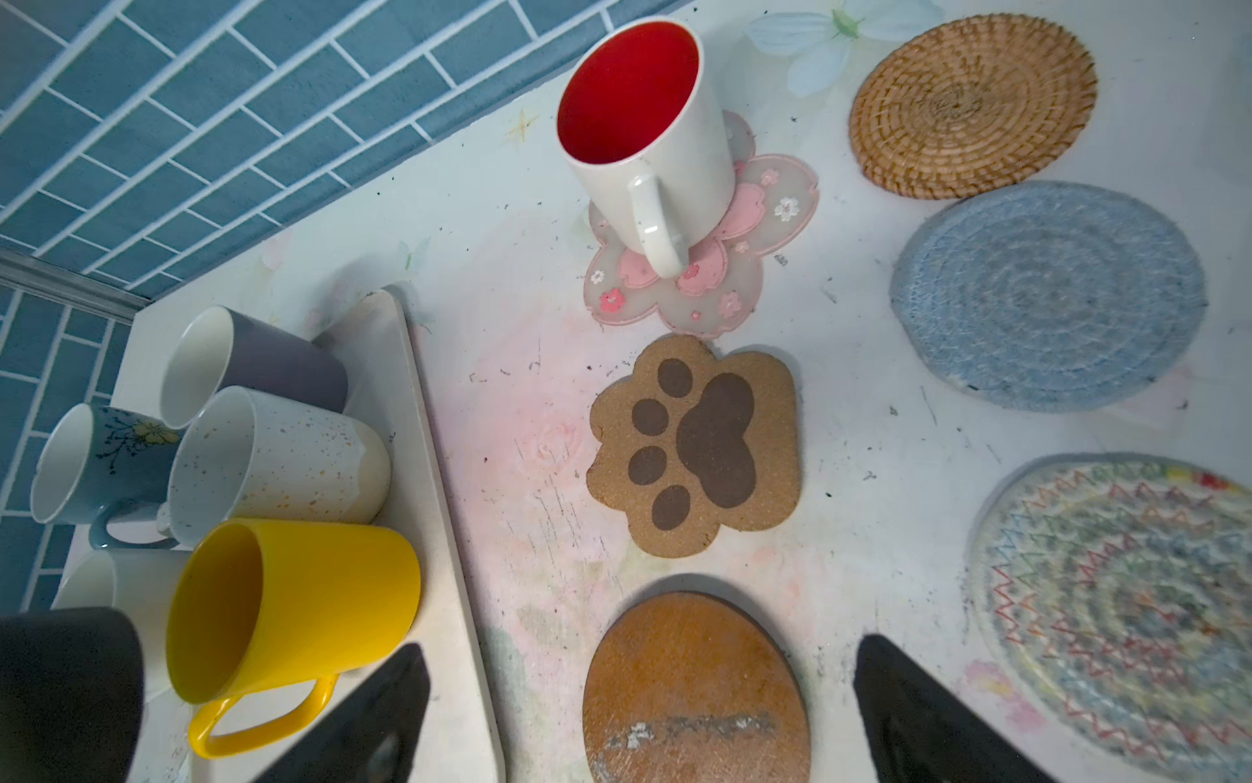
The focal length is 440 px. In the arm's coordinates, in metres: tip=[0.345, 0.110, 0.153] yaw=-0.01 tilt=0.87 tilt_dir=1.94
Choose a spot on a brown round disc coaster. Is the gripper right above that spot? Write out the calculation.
Brown round disc coaster: at (693, 708)
Where the gripper would land: (750, 606)
Offset right in the image ≈ -0.029 m
Offset up in the image ≈ -0.042 m
Image right, in the arm's axes = (cos(yaw), sin(yaw)) = (cos(-0.01), sin(-0.01)) = (1.000, -0.010)
Image up, in the arm's axes = (-sin(yaw), cos(yaw)) = (0.010, 1.000)
Move = offset right · image right + offset up · image up = -0.029 · (1.000, -0.010) + (-0.042) · (0.010, 1.000) = (-0.029, -0.042) m
Goal = tip + move = (0.345, 0.110) + (-0.029, -0.042) = (0.316, 0.068) m
Distance to move = √((-0.029)² + (-0.042)²) = 0.051 m
Lined up (within 0.02 m)? 0.051 ≥ 0.02, so no
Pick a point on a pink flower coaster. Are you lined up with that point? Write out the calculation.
Pink flower coaster: at (701, 303)
Where the gripper would land: (750, 606)
Offset right in the image ≈ -0.016 m
Offset up in the image ≈ 0.161 m
Image right, in the arm's axes = (cos(yaw), sin(yaw)) = (cos(-0.01), sin(-0.01)) = (1.000, -0.010)
Image up, in the arm's axes = (-sin(yaw), cos(yaw)) = (0.010, 1.000)
Move = offset right · image right + offset up · image up = -0.016 · (1.000, -0.010) + 0.161 · (0.010, 1.000) = (-0.014, 0.161) m
Goal = tip + move = (0.345, 0.110) + (-0.014, 0.161) = (0.331, 0.271) m
Distance to move = √((-0.014)² + 0.161²) = 0.162 m
Lined up (within 0.02 m)? 0.162 ≥ 0.02, so no
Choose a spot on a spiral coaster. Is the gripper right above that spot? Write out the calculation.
Spiral coaster: at (975, 102)
Where the gripper would land: (750, 606)
Offset right in the image ≈ 0.139 m
Offset up in the image ≈ 0.237 m
Image right, in the arm's axes = (cos(yaw), sin(yaw)) = (cos(-0.01), sin(-0.01)) = (1.000, -0.010)
Image up, in the arm's axes = (-sin(yaw), cos(yaw)) = (0.010, 1.000)
Move = offset right · image right + offset up · image up = 0.139 · (1.000, -0.010) + 0.237 · (0.010, 1.000) = (0.141, 0.236) m
Goal = tip + move = (0.345, 0.110) + (0.141, 0.236) = (0.486, 0.346) m
Distance to move = √(0.141² + 0.236²) = 0.275 m
Lined up (within 0.02 m)? 0.275 ≥ 0.02, so no
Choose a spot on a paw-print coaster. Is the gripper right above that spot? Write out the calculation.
Paw-print coaster: at (693, 425)
Where the gripper would land: (750, 606)
Offset right in the image ≈ -0.024 m
Offset up in the image ≈ 0.088 m
Image right, in the arm's axes = (cos(yaw), sin(yaw)) = (cos(-0.01), sin(-0.01)) = (1.000, -0.010)
Image up, in the arm's axes = (-sin(yaw), cos(yaw)) = (0.010, 1.000)
Move = offset right · image right + offset up · image up = -0.024 · (1.000, -0.010) + 0.088 · (0.010, 1.000) = (-0.023, 0.088) m
Goal = tip + move = (0.345, 0.110) + (-0.023, 0.088) = (0.322, 0.198) m
Distance to move = √((-0.023)² + 0.088²) = 0.091 m
Lined up (within 0.02 m)? 0.091 ≥ 0.02, so no
